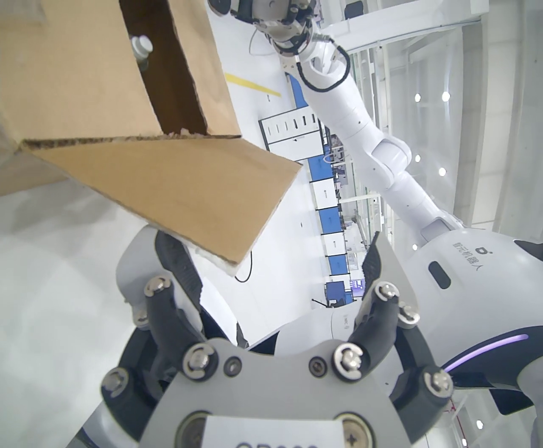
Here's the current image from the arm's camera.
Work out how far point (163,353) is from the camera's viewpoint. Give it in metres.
0.067 metres
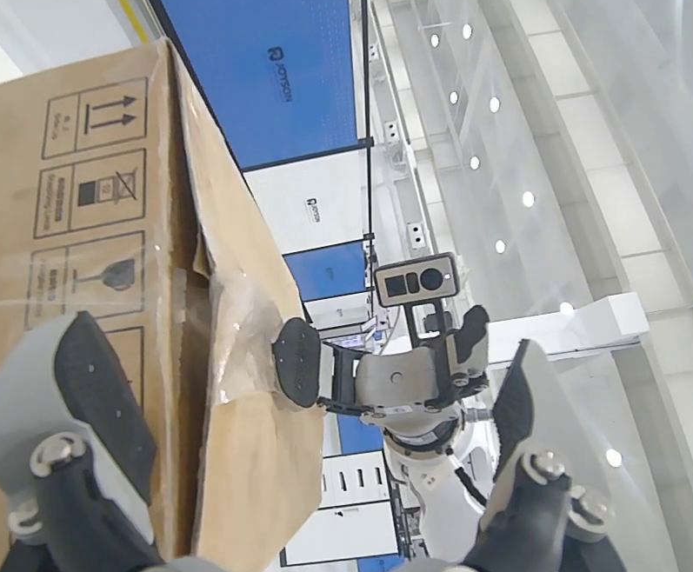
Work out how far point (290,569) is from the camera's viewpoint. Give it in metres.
2.823 metres
